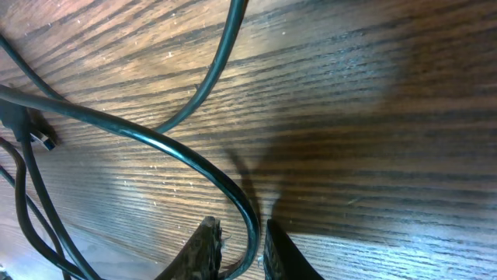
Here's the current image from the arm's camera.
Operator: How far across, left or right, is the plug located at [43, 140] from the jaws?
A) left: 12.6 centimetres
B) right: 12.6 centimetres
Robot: A) left: 12.6 centimetres
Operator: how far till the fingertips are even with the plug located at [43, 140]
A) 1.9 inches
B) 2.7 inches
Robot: B) 2.7 inches
